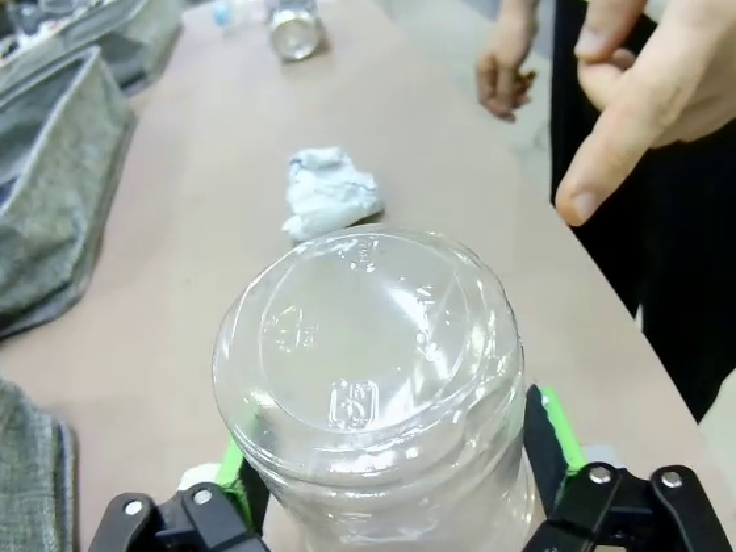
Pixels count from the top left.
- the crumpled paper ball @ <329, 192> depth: 0.247 m
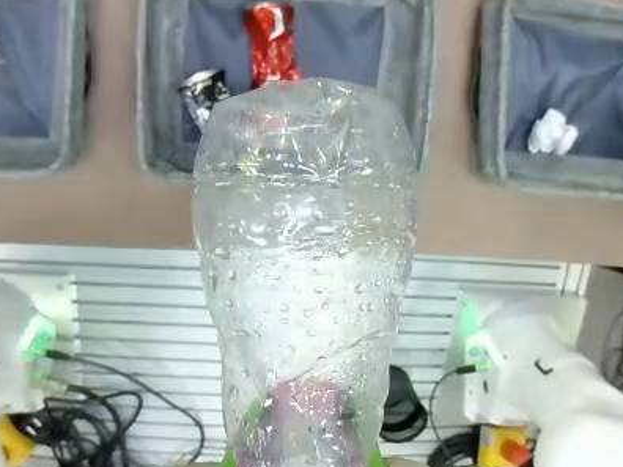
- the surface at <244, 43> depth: 0.582 m
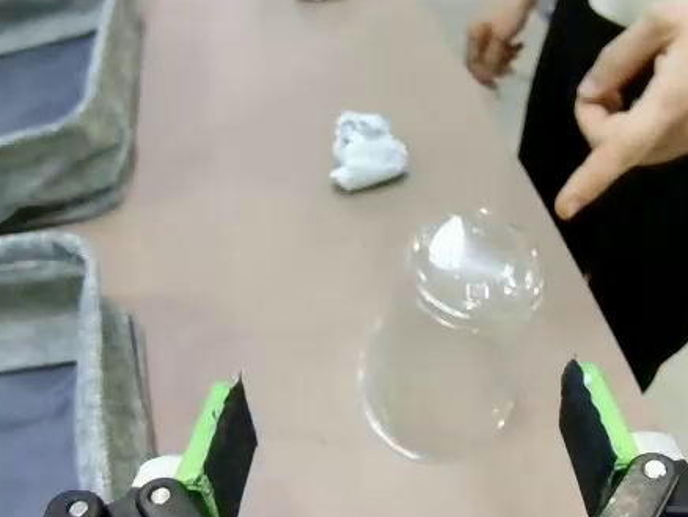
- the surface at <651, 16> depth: 0.260 m
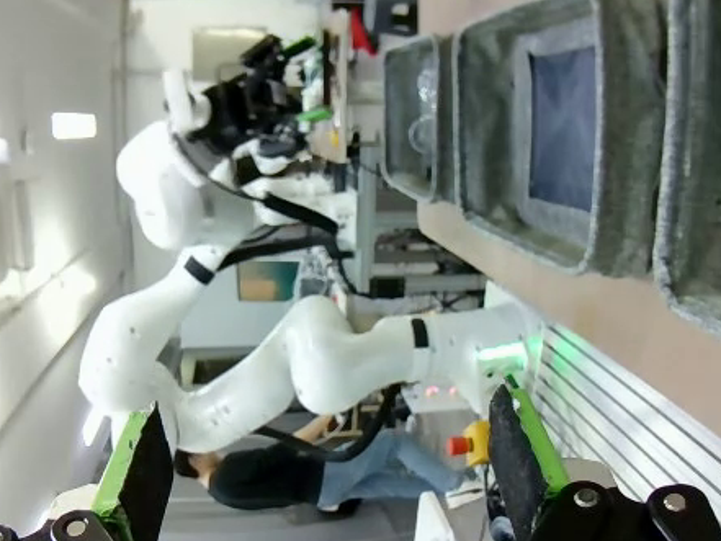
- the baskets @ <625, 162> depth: 0.400 m
